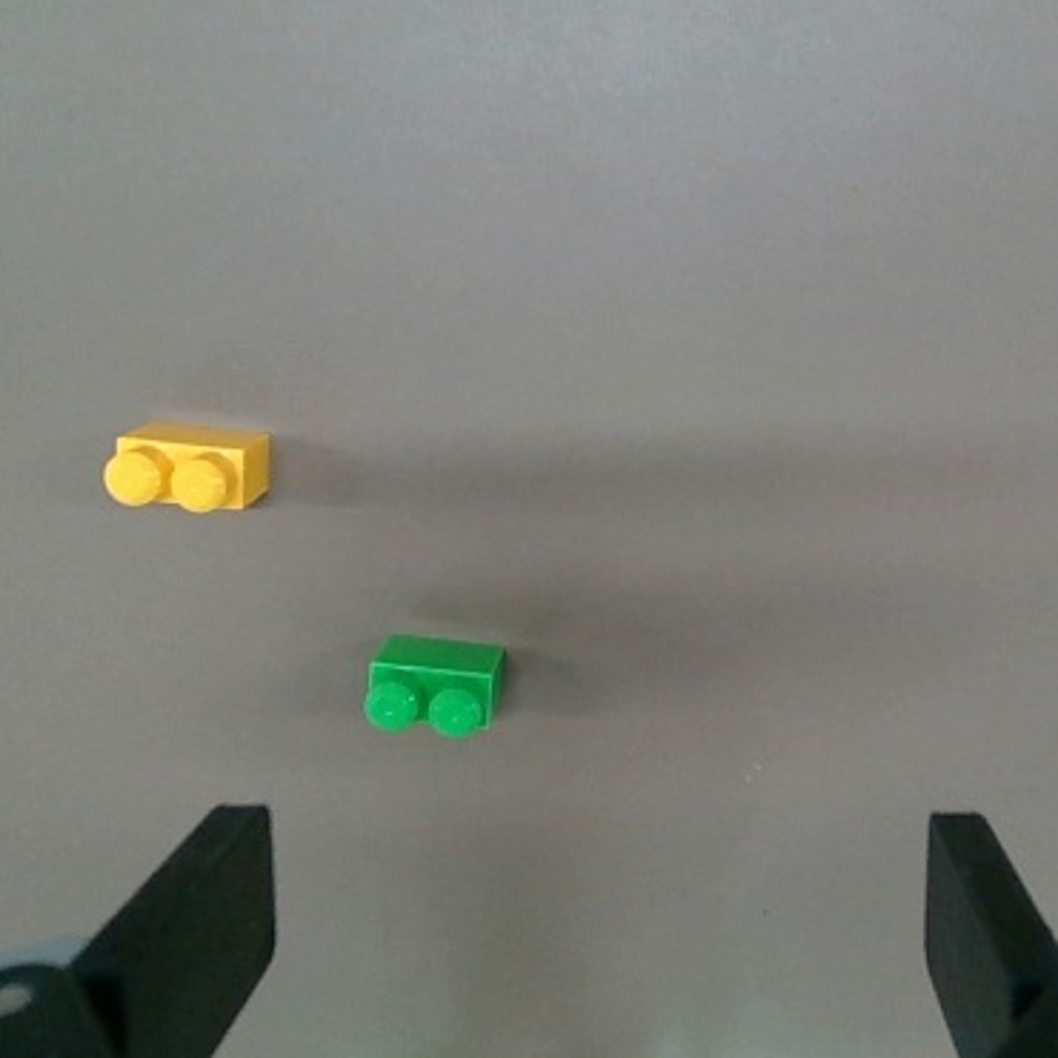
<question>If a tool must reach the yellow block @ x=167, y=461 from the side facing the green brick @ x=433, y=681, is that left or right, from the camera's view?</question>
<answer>Right.</answer>
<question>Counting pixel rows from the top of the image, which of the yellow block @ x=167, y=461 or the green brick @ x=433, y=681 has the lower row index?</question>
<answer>The yellow block.</answer>
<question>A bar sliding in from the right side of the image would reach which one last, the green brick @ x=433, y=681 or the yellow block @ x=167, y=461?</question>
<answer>The yellow block.</answer>
